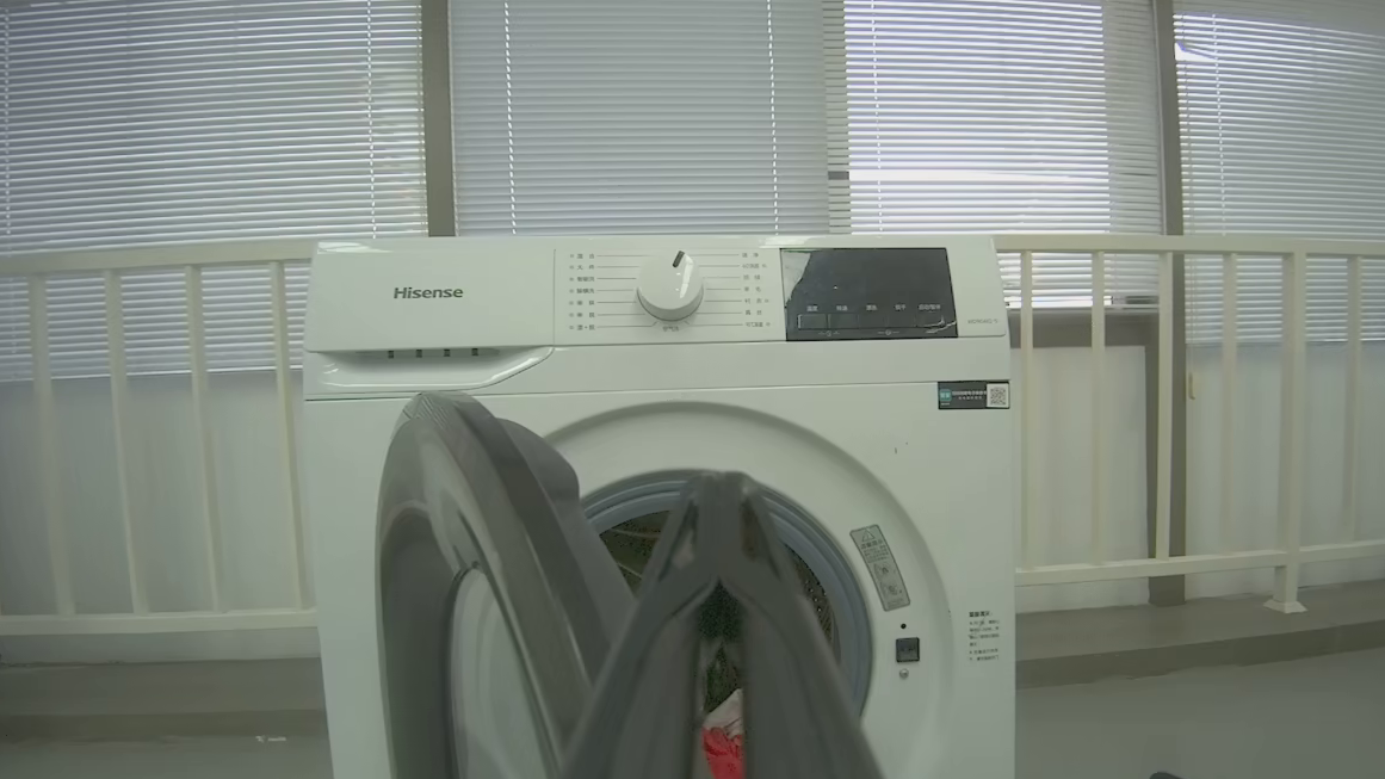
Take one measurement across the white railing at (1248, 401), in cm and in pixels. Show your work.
Physical span ≈ 91.1 cm
Opposite edges: (1248, 236), (1248, 568)
Span in pixels = 568 - 236 = 332 px
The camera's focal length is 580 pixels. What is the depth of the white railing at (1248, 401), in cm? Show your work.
Depth = focal length × physical span / span in pixels = 580 × 91.1 / 332 = 159.2 cm
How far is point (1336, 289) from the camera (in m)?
1.55
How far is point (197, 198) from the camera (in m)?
1.37
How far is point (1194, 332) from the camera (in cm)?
156.3
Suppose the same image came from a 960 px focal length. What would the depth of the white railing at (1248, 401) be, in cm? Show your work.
Depth = focal length × physical span / span in pixels = 960 × 91.1 / 332 = 263.4 cm
